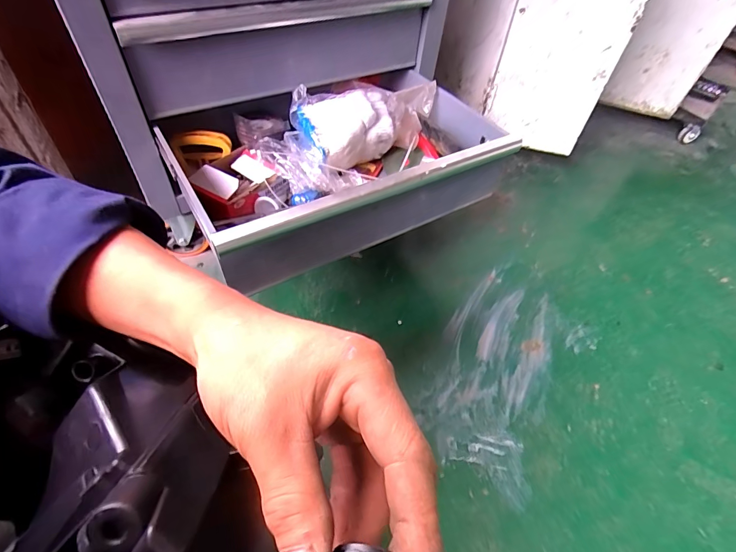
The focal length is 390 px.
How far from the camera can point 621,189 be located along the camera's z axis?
1269 mm

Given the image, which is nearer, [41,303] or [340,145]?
[41,303]

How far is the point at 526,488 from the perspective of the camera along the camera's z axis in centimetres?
67.9

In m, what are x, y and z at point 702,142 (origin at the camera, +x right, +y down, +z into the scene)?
(1.248, -0.499, 1.439)

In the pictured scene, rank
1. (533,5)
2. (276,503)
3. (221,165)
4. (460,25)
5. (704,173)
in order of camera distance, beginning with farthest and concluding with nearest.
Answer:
(704,173) → (460,25) → (533,5) → (221,165) → (276,503)

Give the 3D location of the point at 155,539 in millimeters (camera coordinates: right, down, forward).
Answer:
(-84, 104, 152)

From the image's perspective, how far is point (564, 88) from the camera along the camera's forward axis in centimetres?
105.0

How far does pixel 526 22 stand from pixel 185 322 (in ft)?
3.688

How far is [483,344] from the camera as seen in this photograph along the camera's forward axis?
861mm

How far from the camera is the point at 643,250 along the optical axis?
1080mm

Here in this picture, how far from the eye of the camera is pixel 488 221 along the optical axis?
1117 mm

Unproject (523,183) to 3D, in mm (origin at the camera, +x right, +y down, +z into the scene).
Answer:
(503, -299, 1247)

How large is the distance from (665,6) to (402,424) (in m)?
1.586

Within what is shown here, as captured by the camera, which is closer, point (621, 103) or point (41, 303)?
point (41, 303)

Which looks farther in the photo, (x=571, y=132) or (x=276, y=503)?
(x=571, y=132)

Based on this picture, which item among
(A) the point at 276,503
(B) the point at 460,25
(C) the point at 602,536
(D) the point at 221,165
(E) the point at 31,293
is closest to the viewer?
(A) the point at 276,503

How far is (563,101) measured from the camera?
1075 millimetres

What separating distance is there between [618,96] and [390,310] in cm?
120.3

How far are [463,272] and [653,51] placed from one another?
3.335ft

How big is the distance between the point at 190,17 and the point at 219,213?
0.997 feet

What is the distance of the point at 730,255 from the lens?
1070mm

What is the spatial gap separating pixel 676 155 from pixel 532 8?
882 mm

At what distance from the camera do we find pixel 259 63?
2.334 ft
